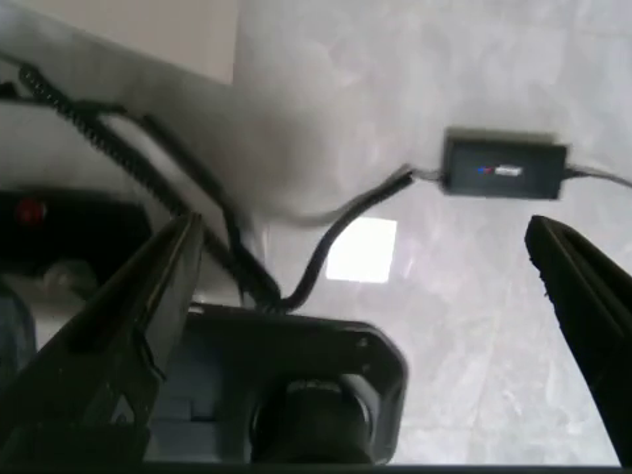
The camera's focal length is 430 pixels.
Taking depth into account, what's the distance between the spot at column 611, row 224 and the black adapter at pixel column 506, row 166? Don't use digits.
twenty-seven centimetres
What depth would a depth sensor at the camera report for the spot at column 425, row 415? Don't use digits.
ninety-five centimetres
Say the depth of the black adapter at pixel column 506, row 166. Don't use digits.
seventy-five centimetres
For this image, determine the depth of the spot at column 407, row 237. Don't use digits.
eighty-one centimetres
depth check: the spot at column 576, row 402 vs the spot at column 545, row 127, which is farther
the spot at column 576, row 402
